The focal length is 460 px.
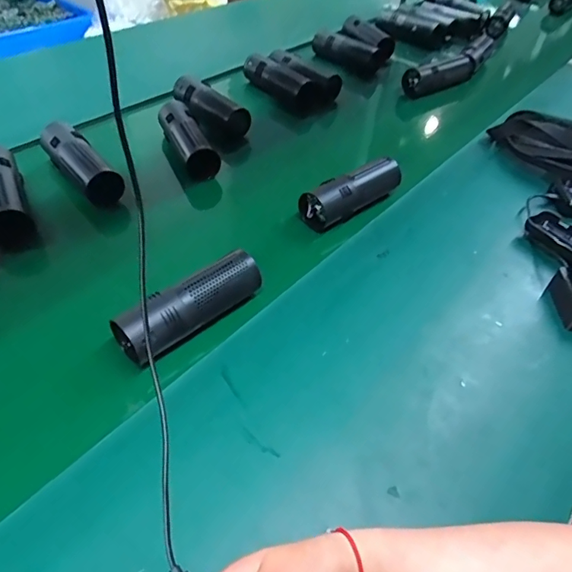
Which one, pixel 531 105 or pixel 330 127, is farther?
pixel 531 105

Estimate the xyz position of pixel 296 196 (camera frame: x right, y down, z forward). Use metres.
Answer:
(0.025, -0.217, 1.117)

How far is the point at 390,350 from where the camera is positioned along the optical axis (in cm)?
50.2

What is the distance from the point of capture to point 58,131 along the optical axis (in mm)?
704

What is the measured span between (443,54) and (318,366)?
1164 millimetres

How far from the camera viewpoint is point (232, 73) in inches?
39.82

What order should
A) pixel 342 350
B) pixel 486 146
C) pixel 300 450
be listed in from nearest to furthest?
pixel 300 450 → pixel 342 350 → pixel 486 146

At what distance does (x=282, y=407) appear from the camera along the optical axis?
44.9 cm

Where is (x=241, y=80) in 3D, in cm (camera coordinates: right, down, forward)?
(-9.9, -45.3, 102.0)

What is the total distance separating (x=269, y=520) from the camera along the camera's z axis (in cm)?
37.7

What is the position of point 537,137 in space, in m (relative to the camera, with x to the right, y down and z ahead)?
(0.444, -0.261, 0.816)

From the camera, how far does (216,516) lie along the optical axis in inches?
14.53

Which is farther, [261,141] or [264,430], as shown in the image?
[261,141]

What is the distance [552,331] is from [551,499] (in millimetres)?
190

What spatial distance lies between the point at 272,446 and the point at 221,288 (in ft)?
0.584

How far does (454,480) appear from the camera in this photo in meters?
0.422

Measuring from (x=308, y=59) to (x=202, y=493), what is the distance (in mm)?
1065

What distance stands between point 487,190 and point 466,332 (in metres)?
0.302

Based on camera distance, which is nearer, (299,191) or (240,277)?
(240,277)

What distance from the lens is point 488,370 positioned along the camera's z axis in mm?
502

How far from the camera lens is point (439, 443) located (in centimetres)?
44.2

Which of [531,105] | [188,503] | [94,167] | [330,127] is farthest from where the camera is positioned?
[531,105]

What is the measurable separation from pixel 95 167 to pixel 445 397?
54.3 centimetres
